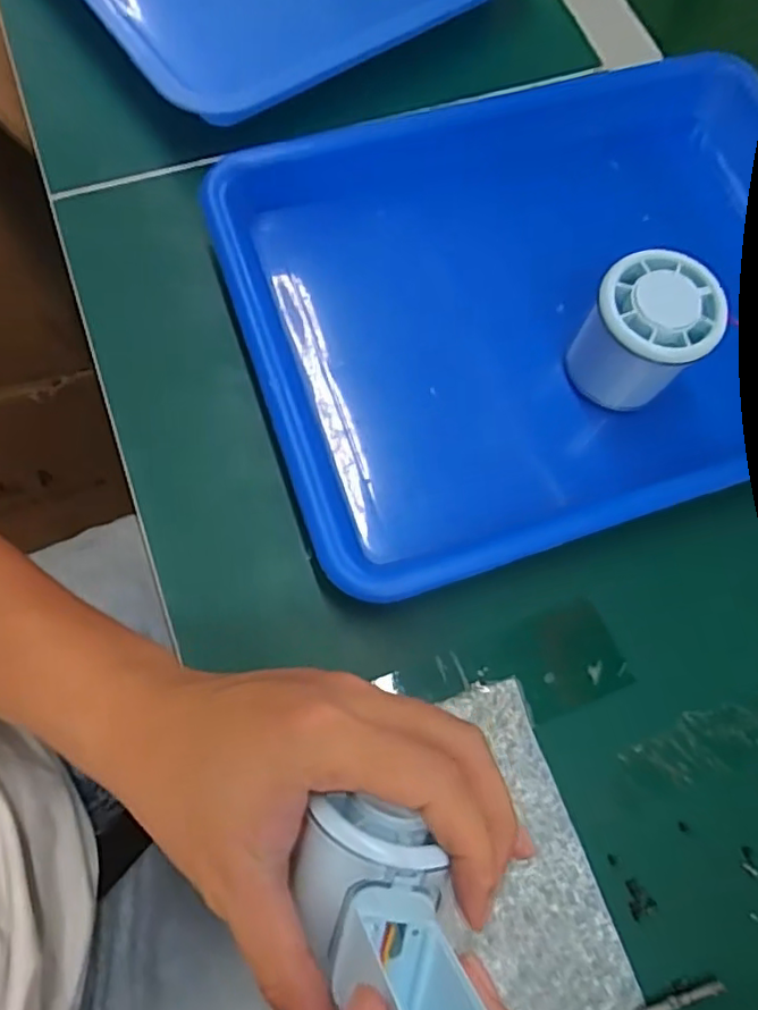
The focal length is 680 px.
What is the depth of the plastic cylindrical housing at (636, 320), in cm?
33.4
